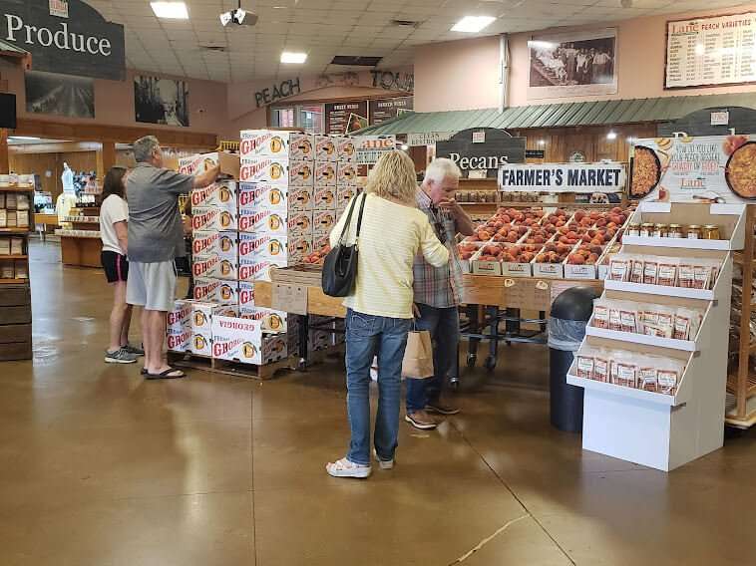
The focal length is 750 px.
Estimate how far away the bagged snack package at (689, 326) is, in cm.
388.1
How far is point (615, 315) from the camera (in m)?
4.098
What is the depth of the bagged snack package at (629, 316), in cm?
405.1
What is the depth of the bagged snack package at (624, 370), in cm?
392.0
